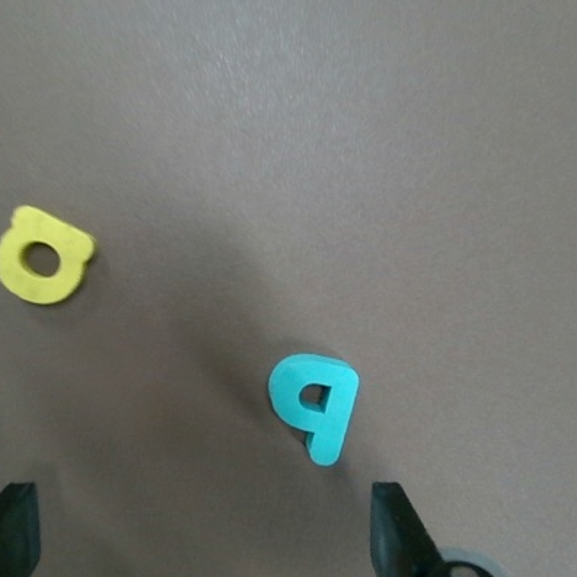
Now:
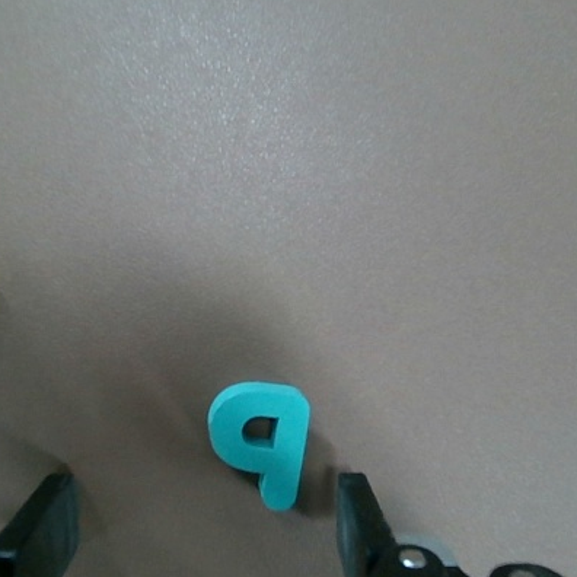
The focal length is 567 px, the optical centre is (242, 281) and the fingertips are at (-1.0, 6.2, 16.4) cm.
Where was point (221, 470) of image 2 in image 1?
[277, 425]
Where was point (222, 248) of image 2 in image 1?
[296, 236]
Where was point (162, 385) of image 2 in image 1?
[234, 348]
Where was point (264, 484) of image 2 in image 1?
[313, 442]
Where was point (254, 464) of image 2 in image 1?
[306, 424]
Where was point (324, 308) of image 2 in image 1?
[378, 296]
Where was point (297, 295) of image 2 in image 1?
[357, 283]
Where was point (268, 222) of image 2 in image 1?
[338, 217]
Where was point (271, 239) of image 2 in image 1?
[339, 233]
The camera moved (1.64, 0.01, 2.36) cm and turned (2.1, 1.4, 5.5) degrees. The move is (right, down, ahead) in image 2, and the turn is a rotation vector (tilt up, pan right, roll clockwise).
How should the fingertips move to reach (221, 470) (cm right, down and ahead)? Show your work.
Match in image 1: (277, 425)
Lens distortion: small
Corrected for the turn = (277, 425) rotated by (-2.1, -1.4, -5.5) degrees = (278, 444)
Shift in x = 278 - 221 = 57 px
Pixels from centre = 278 - 242 = 36 px
Depth = (focal length * move right - pixels from centre * move ahead) / shift = (567 * 1.64 - 36 * 2.36) / 57 = (929.88 - 84.96) / 57 = 844.92 / 57 = 14.8 cm
Right of the camera = (x - centre x) * depth / focal length = (221 - 242) * 14.8 / 567 = -0.5 cm
Down from the camera = (y - centre y) * depth / focal length = (470 - 281) * 14.8 / 567 = 4.9 cm
Offset = (right, down, depth) - fingertips = (-0.5, 4.9, 14.8) - (-1.0, 6.2, 16.4) = (0.5, -1.3, -1.6) cm
Is that point where the fingertips would close? maybe
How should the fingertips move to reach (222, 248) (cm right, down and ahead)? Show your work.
Match in image 1: (296, 236)
Lens distortion: small
Corrected for the turn = (296, 236) rotated by (-2.1, -1.4, -5.5) degrees = (278, 253)
Shift in x = 278 - 222 = 56 px
Pixels from centre = 278 - 242 = 36 px
Depth = (focal length * move right - pixels from centre * move ahead) / shift = (567 * 1.64 - 36 * 2.36) / 56 = (929.88 - 84.96) / 56 = 844.92 / 56 = 15.1 cm
Right of the camera = (x - centre x) * depth / focal length = (222 - 242) * 15.1 / 567 = -0.5 cm
Down from the camera = (y - centre y) * depth / focal length = (248 - 281) * 15.1 / 567 = -0.9 cm
Offset = (right, down, depth) - fingertips = (-0.5, -0.9, 15.1) - (-1.0, 6.2, 16.4) = (0.5, -7.1, -1.3) cm
Is that point where the fingertips would close? no
